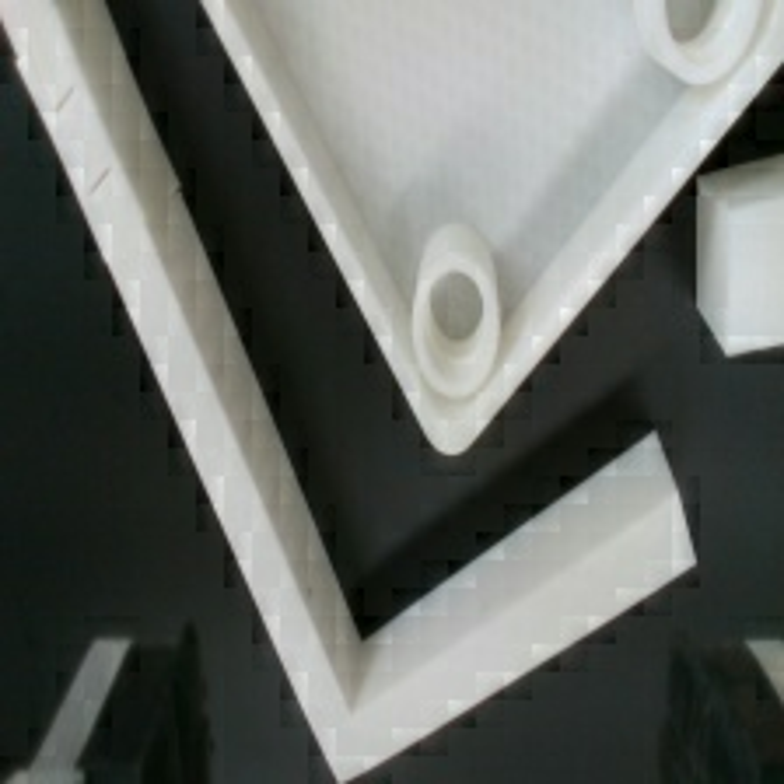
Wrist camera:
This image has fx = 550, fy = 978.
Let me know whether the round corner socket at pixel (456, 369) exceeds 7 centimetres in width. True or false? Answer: False.
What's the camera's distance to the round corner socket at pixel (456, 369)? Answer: The camera is 22.1 centimetres from the round corner socket at pixel (456, 369).
